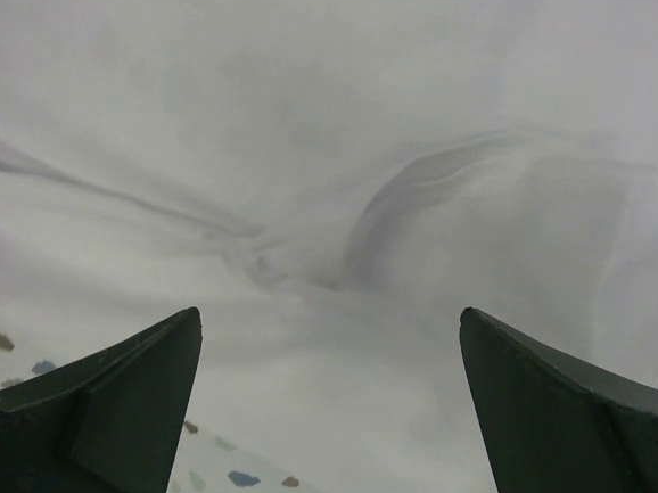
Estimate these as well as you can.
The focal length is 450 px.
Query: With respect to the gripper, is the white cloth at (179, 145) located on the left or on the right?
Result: left
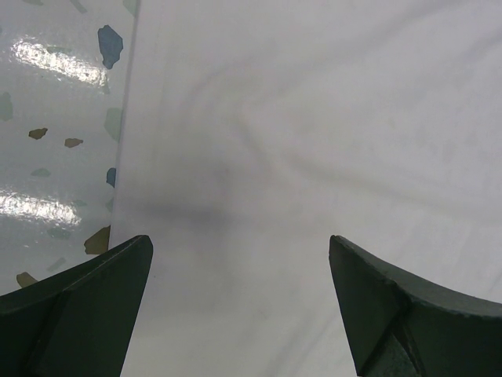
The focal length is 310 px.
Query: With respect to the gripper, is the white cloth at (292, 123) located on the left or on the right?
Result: right
